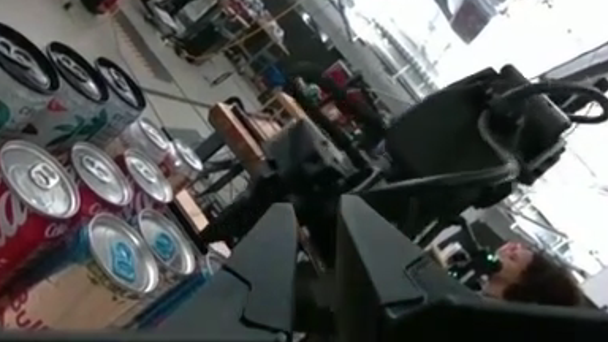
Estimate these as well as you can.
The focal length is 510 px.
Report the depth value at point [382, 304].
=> 0.078m
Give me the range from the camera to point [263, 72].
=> 4.905m
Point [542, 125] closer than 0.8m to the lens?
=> yep
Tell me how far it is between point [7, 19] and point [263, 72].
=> 2.551m
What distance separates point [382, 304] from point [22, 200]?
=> 0.234m
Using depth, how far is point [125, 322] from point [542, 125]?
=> 0.291m
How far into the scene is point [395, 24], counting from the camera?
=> 4.736m
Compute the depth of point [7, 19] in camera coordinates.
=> 2.712m
